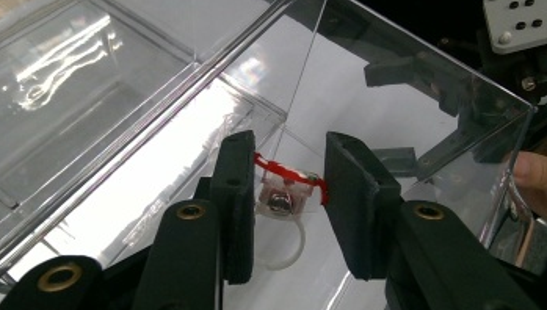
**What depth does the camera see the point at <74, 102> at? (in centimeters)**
Approx. 32.8 centimeters

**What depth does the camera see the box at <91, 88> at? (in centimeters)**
Approx. 33.7 centimeters

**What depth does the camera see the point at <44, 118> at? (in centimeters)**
Approx. 31.5 centimeters

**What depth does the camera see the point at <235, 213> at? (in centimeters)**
Approx. 8.0 centimeters

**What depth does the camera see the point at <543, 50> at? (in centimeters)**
Approx. 19.9 centimeters

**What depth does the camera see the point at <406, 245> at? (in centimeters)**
Approx. 6.9 centimeters

